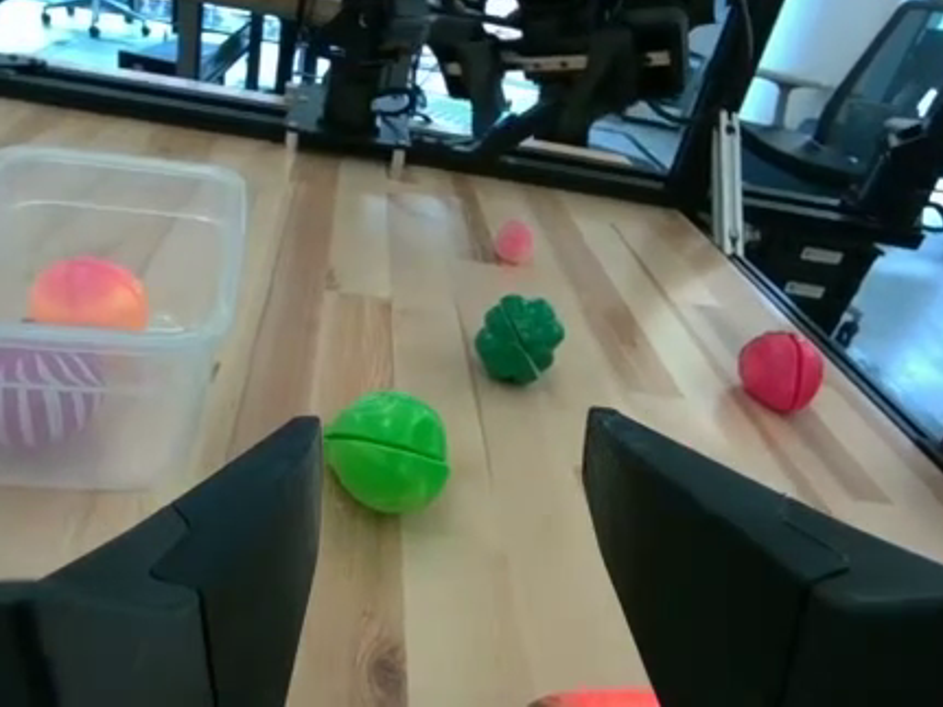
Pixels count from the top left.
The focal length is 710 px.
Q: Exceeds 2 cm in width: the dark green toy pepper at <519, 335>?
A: Yes
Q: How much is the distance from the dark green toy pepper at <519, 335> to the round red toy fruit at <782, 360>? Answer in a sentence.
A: From the dark green toy pepper at <519, 335> to the round red toy fruit at <782, 360> it is 16.9 cm.
